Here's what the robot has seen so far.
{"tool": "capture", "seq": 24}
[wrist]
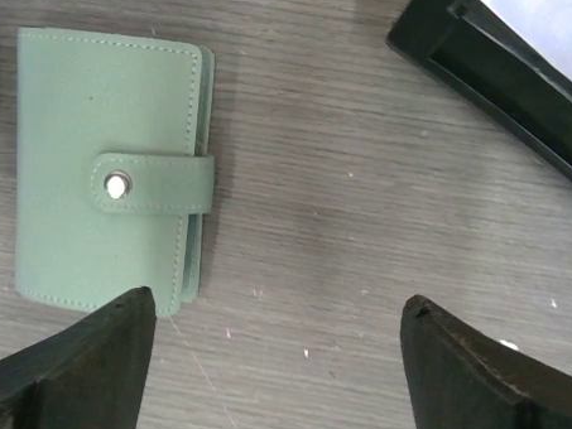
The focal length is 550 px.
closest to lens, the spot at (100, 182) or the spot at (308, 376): The spot at (100, 182).
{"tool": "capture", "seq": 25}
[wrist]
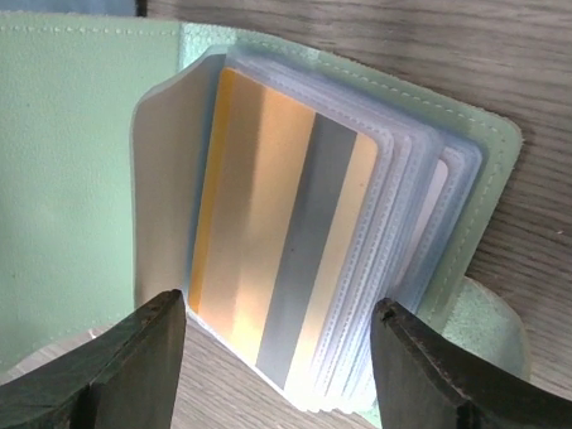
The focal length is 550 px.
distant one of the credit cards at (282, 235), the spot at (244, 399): The spot at (244, 399).
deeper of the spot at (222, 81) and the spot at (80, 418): The spot at (222, 81).
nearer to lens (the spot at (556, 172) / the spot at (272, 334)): The spot at (556, 172).
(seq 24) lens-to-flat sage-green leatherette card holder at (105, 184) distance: 7.8 inches.
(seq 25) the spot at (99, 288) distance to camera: 6.5 inches.
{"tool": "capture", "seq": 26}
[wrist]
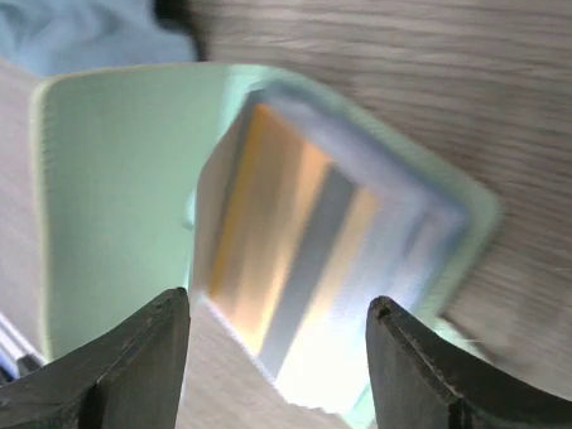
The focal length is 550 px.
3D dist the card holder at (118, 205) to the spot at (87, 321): 1.5 inches.
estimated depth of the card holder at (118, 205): 6.3 inches.
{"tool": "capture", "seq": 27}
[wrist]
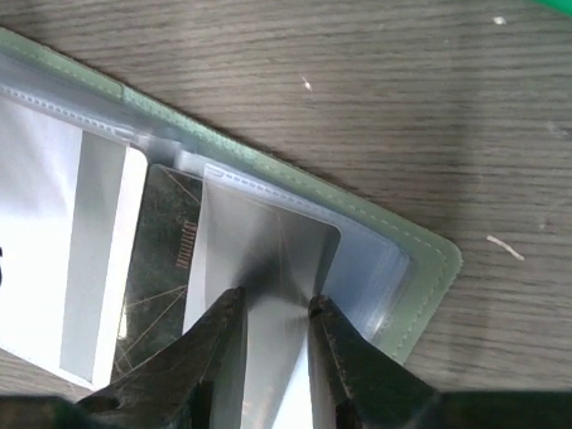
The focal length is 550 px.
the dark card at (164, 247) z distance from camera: 6.1 inches.
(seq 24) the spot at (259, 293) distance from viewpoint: 9.1 inches.
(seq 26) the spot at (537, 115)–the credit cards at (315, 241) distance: 2.7 inches.
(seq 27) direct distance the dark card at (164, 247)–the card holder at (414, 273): 2.7 inches.
